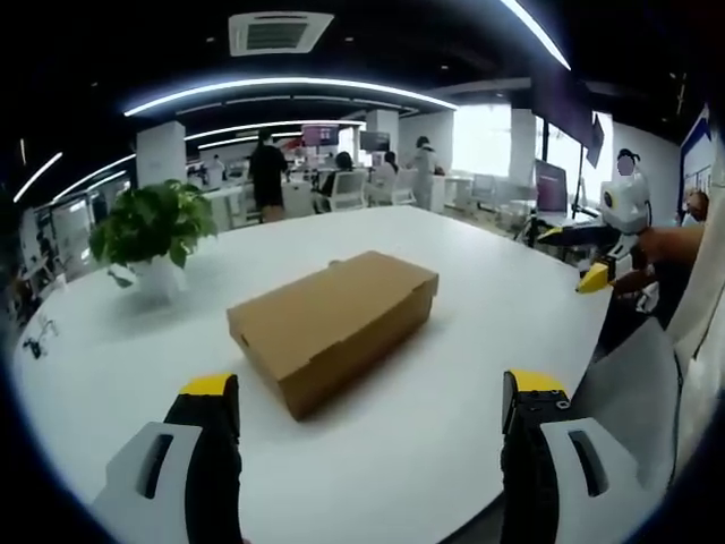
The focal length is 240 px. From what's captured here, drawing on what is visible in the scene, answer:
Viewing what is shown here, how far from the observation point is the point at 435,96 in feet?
14.171

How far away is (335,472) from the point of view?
182 millimetres

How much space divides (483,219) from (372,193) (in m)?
2.253

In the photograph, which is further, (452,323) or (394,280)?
(452,323)

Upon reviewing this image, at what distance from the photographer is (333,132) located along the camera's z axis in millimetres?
3180

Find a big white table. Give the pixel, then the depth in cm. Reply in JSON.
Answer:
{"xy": [476, 340], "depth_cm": 36.9}

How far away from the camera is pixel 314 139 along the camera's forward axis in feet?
9.982

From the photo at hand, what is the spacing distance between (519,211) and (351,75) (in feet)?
12.484

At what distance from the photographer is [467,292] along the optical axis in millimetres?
509

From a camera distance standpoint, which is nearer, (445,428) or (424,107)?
(445,428)

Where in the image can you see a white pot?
(159, 279)

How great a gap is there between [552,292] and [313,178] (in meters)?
3.526

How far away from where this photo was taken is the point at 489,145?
14.065 ft

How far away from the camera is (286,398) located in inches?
8.32

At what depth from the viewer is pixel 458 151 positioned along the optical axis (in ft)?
16.175

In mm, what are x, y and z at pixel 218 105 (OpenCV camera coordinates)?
(-3288, -3511, 3426)

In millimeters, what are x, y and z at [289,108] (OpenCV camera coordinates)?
(-2098, -4130, 4851)

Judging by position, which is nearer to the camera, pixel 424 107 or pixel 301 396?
pixel 301 396

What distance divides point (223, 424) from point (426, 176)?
3.932 m
